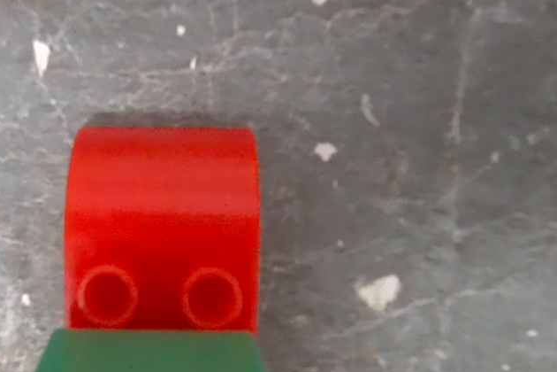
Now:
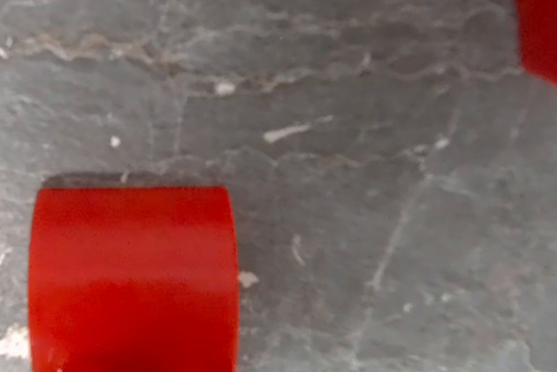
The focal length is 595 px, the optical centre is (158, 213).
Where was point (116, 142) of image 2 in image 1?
[181, 30]
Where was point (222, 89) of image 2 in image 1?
out of view
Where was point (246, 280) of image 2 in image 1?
[324, 154]
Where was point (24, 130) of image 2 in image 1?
[101, 34]
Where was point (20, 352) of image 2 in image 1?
hidden
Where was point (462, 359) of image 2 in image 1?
out of view
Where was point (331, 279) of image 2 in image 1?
[408, 137]
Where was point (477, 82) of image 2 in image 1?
out of view
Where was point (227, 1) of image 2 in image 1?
out of view
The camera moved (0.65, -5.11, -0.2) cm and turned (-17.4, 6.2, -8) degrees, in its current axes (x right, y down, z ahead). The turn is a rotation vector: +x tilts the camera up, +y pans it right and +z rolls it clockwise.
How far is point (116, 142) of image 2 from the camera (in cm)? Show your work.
Match in image 1: (181, 30)
Lens distortion: small, but non-square pixels can throw off triangulation
Depth by eye ≈ 9.6 cm
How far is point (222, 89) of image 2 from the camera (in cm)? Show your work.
Match in image 1: out of view, so can't triangulate
Depth by eye ≈ 9.3 cm
